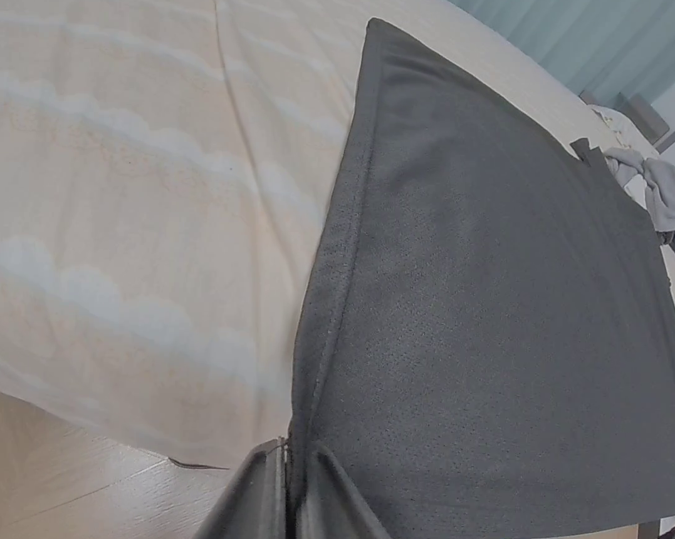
**Question:** point (97, 506) or point (34, 377) nearer to camera
**Answer:** Point (34, 377).

**Question:** What distance separates point (475, 212) from the camera?
**Answer:** ~21.4cm.

**Question:** Need depth of point (413, 149) from the camera.
**Answer:** ~21.1cm.

**Question:** the depth at point (329, 382)?
**Answer:** ~12.3cm.

